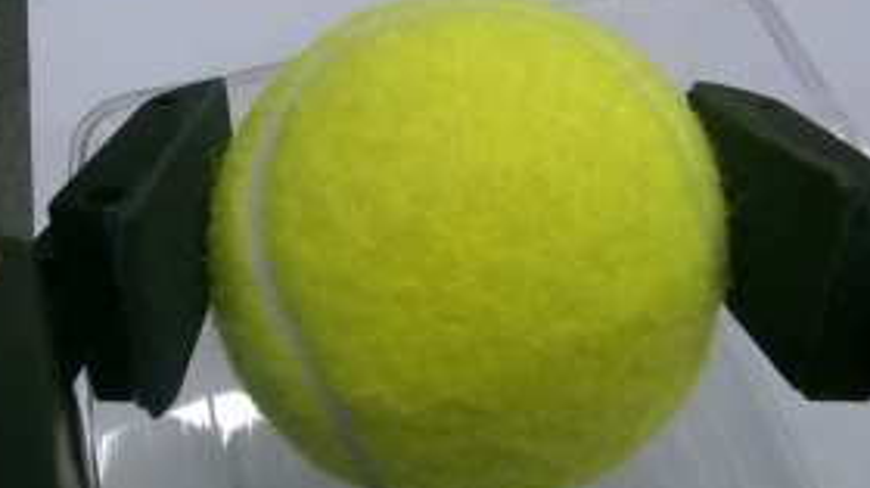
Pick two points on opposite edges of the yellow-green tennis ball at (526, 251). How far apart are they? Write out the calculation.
Actual span ~ 6.7 cm
Edge pixels: (212, 251), (722, 251)
Span in pixels = 722 - 212 = 510 px
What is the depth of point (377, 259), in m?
0.079
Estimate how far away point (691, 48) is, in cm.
17.7
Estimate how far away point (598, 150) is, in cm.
8.1
